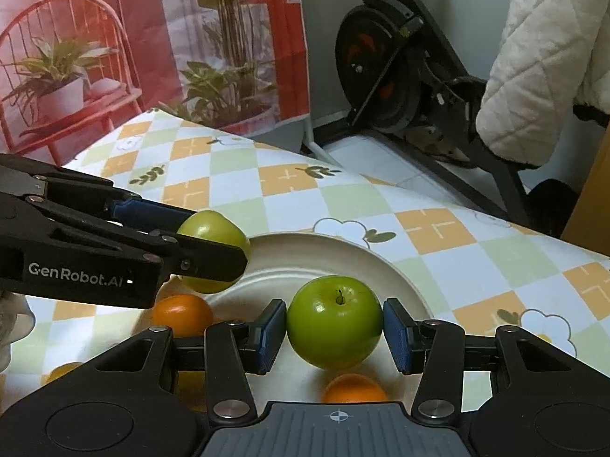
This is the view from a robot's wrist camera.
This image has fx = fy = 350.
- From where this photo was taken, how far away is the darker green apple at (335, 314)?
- 130 mm
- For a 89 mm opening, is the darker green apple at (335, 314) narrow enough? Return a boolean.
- True
